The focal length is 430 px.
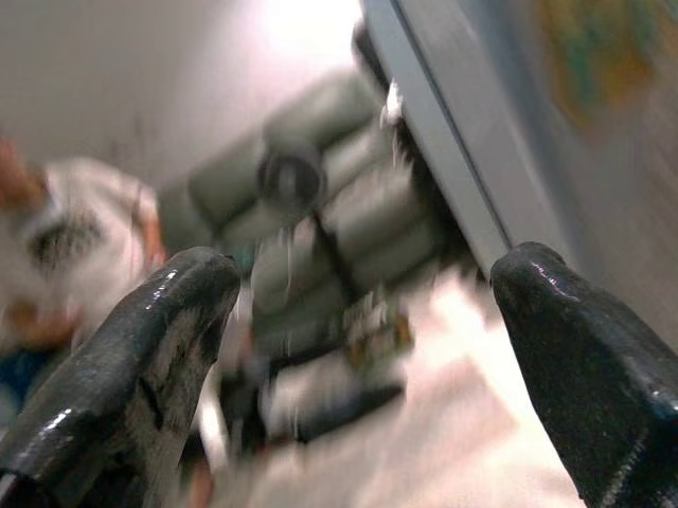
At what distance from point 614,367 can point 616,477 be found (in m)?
0.02

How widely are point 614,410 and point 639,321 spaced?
0.01 meters

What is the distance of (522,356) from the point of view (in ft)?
0.29

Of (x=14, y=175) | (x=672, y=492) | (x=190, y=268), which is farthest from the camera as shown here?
(x=14, y=175)

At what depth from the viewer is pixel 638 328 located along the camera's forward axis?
64 mm

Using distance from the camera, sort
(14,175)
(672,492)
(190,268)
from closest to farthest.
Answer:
(672,492) < (190,268) < (14,175)

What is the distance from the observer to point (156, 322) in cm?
6.6

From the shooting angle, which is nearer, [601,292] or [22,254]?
[601,292]

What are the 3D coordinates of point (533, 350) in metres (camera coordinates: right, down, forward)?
(0.038, 0.020, 0.083)

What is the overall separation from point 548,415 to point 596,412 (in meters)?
0.01

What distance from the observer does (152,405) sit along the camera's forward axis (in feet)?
0.21

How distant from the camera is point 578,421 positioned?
69 mm

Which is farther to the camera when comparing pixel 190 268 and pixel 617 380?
pixel 190 268

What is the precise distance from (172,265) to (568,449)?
80 mm

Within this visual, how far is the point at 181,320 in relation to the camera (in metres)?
0.07

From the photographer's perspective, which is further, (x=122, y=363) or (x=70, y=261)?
(x=70, y=261)

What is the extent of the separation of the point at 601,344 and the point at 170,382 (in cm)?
6.8

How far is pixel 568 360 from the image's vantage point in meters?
0.07

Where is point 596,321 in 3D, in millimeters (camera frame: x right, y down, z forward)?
(40, 11, 66)

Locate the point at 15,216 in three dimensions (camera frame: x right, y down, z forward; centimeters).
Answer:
(-70.5, -7.3, 91.2)

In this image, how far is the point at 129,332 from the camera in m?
0.06

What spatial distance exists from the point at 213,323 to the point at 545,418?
0.227ft

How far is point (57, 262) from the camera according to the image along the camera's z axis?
37.09 inches
